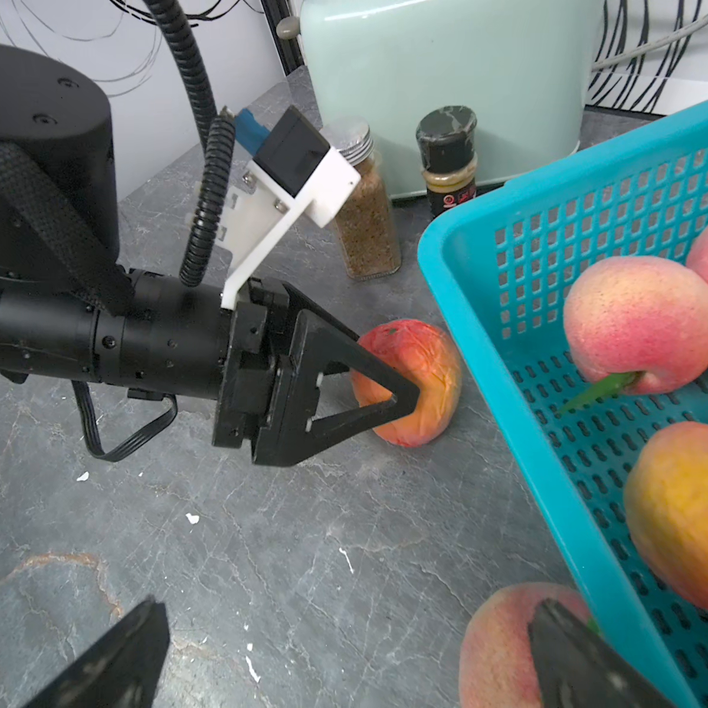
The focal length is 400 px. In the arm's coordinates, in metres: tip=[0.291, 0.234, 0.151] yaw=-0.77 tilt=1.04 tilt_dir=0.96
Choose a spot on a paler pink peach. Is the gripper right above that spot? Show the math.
Paler pink peach: pixel (500, 643)
Going straight down, the gripper lands at: (422, 601)
Gap right in the picture ≈ 0.035 m
Gap up in the picture ≈ -0.016 m
Picture right, in the arm's axes = (cos(yaw), sin(yaw)) = (cos(-0.77), sin(-0.77)) = (0.718, -0.696)
Picture up, in the arm's axes = (-sin(yaw), cos(yaw)) = (0.696, 0.718)
Move = gap right × picture right + gap up × picture up = 0.035 × (0.718, -0.696) + (-0.016) × (0.696, 0.718) = (0.014, -0.036) m
New position = tip + move = (0.291, 0.234) + (0.014, -0.036) = (0.305, 0.198) m
Distance to move = √(0.014² + (-0.036)²) = 0.039 m
Lined up (within 0.02 m)? 0.039 ≥ 0.02, so no
